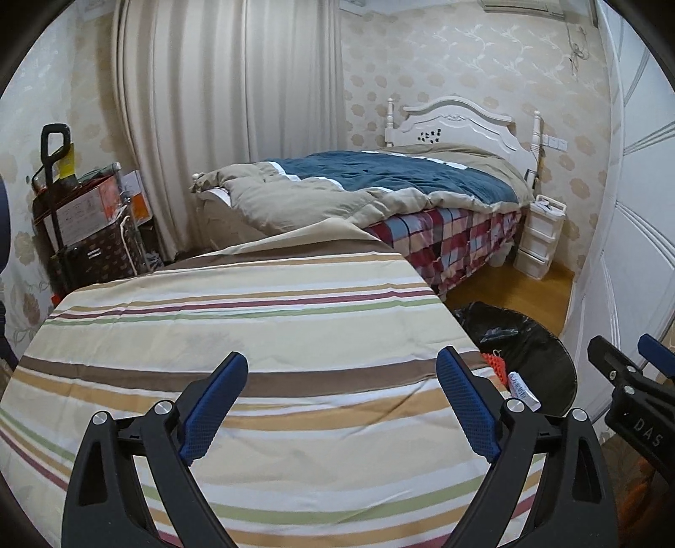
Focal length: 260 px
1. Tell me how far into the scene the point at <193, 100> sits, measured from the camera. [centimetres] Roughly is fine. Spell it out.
one hundred thirty centimetres
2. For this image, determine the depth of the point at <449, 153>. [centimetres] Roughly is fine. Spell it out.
one hundred seventy centimetres
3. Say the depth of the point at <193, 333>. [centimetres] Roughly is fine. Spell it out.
twenty-nine centimetres
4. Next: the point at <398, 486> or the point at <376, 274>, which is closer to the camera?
the point at <398, 486>
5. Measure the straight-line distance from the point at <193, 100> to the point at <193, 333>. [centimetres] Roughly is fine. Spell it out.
one hundred ninety-three centimetres
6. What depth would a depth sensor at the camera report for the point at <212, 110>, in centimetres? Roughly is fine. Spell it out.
one hundred forty-four centimetres
